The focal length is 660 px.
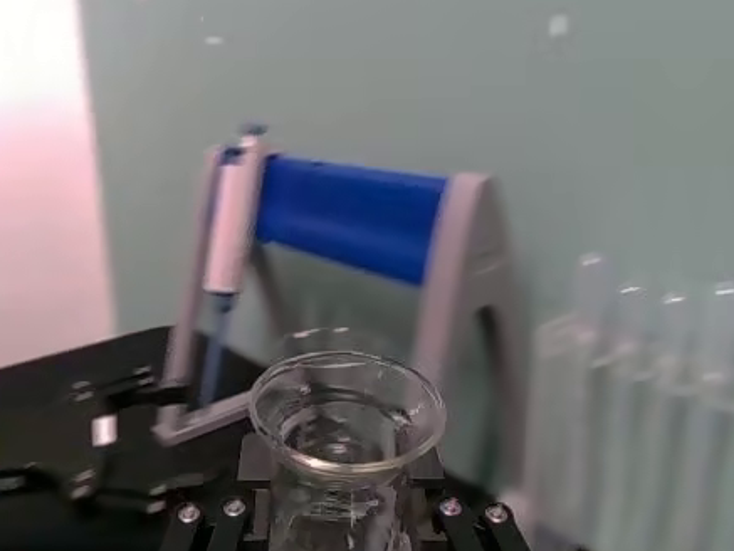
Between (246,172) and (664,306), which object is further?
(246,172)

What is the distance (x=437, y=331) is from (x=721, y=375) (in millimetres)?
144

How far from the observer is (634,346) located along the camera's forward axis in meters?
0.376

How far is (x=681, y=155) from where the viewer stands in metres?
0.387

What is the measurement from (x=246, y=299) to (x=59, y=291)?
44.7 cm

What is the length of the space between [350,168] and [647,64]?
194 millimetres

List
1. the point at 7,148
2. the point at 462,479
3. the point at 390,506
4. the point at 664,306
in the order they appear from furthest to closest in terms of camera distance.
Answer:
1. the point at 7,148
2. the point at 462,479
3. the point at 664,306
4. the point at 390,506

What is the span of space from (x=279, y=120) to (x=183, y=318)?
0.724 feet

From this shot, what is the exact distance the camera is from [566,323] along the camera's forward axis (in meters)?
0.401

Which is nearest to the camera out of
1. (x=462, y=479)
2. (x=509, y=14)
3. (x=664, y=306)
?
(x=664, y=306)

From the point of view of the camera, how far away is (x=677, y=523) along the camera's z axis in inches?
17.09

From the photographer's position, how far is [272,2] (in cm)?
62.2

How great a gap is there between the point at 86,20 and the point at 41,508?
0.736 meters

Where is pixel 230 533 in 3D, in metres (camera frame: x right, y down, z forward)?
(-0.027, 0.051, 0.131)

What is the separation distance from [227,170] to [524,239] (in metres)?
0.231

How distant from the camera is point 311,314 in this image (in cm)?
69.0

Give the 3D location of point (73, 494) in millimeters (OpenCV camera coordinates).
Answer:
(-160, 119, 350)

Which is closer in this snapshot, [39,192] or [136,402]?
[136,402]

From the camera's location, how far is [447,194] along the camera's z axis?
39.2 centimetres

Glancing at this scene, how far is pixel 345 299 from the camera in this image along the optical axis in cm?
64.5

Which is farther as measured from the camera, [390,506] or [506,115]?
[506,115]

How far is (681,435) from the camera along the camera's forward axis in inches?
16.38

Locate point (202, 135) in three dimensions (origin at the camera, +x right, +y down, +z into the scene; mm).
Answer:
(-196, -167, 767)
